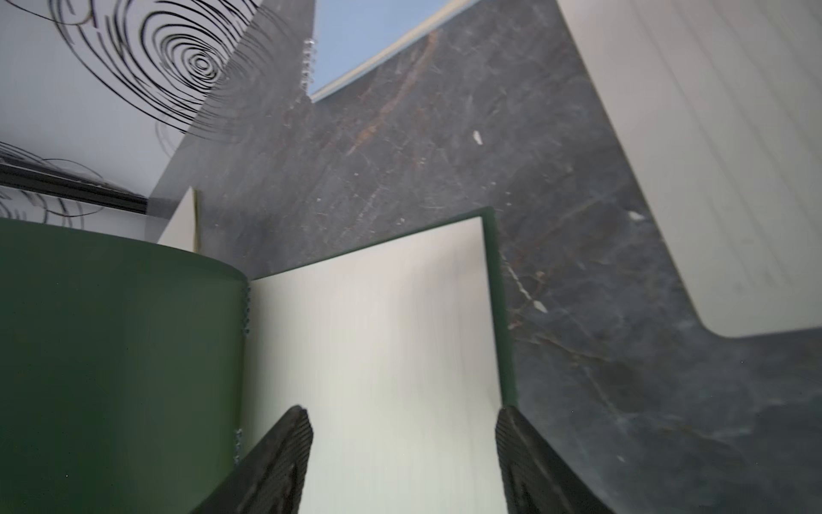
**Question:** Out of the cream top page @ x=369, y=345 and the green cover @ x=121, y=315, which is closer to where the gripper's fingertips are?
**Answer:** the cream top page

**Question:** The dark green notebook @ x=135, y=366 right of jaws?
**Answer:** no

**Question:** Moving the gripper 3 cm ahead, are its fingertips carried past the dark green notebook @ x=135, y=366?
**Answer:** no

